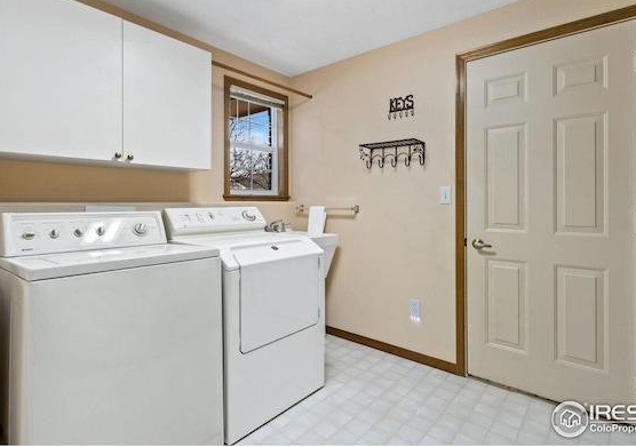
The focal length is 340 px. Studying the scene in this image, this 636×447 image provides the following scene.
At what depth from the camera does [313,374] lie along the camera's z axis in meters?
2.12

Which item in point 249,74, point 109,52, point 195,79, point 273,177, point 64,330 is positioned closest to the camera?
point 64,330

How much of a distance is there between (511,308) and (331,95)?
2.17 m

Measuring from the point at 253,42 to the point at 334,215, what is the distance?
1.52 meters

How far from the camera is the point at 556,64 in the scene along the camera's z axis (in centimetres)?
190

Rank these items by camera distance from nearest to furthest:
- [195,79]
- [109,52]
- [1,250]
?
[1,250] < [109,52] < [195,79]

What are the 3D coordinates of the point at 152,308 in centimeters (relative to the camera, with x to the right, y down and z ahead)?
(-68, 35, 144)

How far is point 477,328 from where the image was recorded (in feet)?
7.43

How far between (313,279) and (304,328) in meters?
0.29

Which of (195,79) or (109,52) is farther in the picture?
(195,79)

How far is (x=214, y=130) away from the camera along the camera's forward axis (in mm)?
2717

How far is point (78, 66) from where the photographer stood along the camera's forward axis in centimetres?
175

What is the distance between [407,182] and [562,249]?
1.06 m

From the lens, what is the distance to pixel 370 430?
1771 millimetres

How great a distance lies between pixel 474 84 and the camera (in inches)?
87.0

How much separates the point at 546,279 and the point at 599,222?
42 centimetres

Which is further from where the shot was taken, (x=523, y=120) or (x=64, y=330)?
(x=523, y=120)

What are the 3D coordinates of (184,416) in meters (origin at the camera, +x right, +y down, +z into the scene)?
(-0.58, 0.84, 1.54)

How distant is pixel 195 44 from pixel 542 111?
240cm

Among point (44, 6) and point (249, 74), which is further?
point (249, 74)

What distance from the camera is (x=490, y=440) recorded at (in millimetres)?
1683

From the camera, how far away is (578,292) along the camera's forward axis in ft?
6.19

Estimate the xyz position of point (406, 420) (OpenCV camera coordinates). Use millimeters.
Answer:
(475, 1048, 1856)
